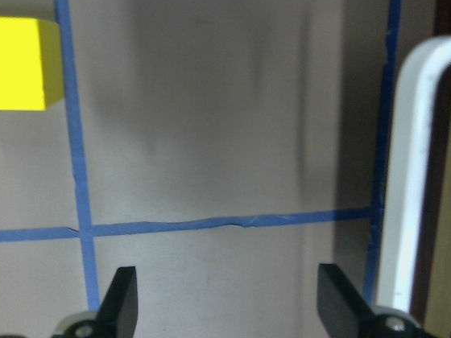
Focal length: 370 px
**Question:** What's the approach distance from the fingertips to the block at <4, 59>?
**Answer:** 6.0 centimeters along the approach axis.

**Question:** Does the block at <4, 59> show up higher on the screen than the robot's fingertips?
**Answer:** Yes.

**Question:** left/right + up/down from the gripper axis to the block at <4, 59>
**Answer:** It's 12.1 centimeters left and 10.0 centimeters up.

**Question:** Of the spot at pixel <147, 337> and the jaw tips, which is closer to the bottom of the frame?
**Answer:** The spot at pixel <147, 337> is nearer the bottom of the frame than the jaw tips.

